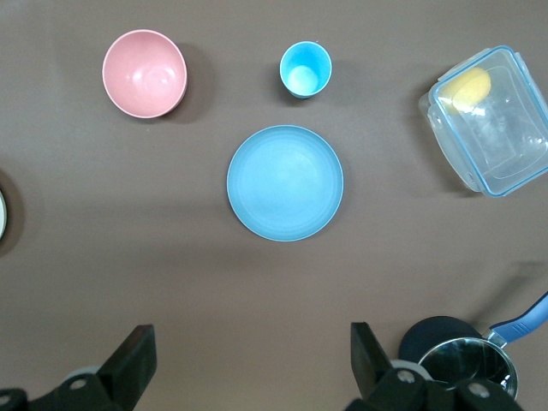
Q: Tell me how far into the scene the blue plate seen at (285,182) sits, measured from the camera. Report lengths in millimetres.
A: Roughly 589 millimetres
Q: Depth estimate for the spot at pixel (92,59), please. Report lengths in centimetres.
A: Roughly 57 centimetres
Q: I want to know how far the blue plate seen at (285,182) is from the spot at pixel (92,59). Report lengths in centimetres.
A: Roughly 40 centimetres
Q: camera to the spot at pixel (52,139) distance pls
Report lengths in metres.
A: Roughly 0.59 metres
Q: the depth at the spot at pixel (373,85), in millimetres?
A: Roughly 562 millimetres
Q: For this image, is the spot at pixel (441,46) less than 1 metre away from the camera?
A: Yes
